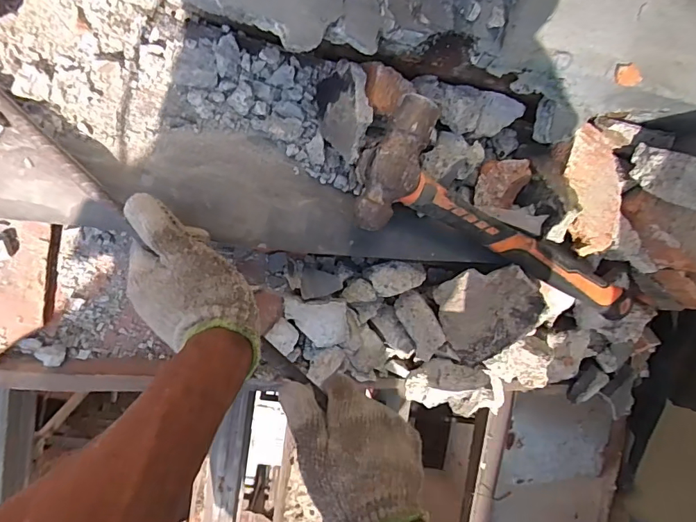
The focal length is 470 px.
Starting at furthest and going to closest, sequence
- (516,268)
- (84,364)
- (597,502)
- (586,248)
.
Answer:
(597,502) → (586,248) → (516,268) → (84,364)

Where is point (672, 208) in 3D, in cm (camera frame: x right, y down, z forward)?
(38.8, -6.3, 56.0)

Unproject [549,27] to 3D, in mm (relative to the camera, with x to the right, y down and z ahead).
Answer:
(174, -201, 405)

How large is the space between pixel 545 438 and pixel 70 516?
2.410 ft

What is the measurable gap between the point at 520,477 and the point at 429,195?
590 millimetres

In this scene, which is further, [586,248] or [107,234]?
[586,248]

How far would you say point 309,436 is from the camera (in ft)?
1.230

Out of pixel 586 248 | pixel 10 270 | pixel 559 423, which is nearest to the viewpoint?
pixel 10 270

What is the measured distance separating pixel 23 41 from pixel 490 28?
364mm

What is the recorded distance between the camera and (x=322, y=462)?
14.44 inches

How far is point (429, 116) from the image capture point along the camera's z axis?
40.3cm

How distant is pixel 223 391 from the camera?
0.316m

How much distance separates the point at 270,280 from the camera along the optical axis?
486 mm

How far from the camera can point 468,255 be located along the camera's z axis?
0.491m

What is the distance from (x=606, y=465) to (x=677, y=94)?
672mm

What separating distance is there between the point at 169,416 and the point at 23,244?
227 mm

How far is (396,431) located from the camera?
0.396 m

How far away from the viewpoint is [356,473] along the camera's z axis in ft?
1.189

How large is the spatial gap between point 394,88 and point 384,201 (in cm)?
10.8

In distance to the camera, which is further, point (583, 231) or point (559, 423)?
point (559, 423)

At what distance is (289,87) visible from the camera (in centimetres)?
42.6

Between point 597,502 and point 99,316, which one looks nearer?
point 99,316

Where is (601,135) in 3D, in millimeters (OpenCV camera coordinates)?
(287, -142, 530)
